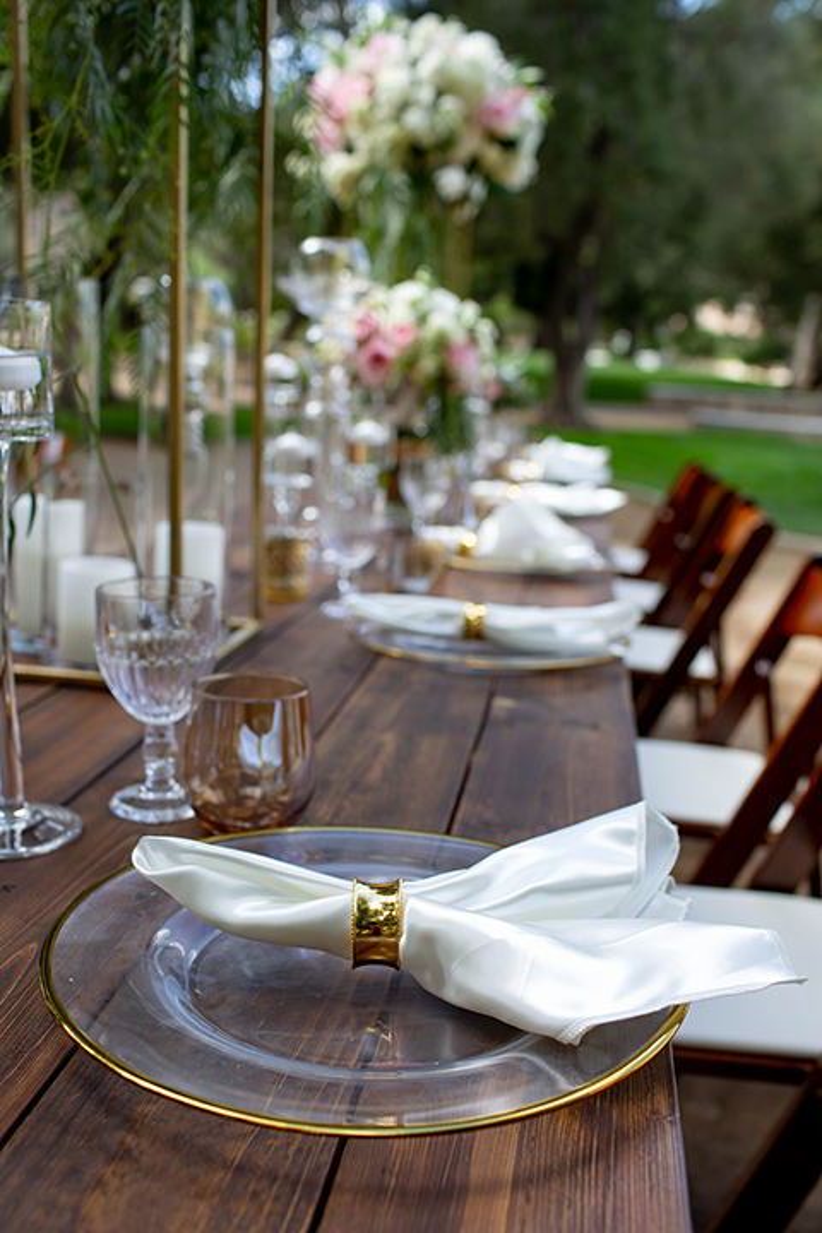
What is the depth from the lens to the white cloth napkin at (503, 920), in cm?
69.8
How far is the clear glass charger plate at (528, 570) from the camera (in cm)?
217.6
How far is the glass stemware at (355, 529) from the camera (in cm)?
177.8
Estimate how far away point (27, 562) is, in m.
1.473
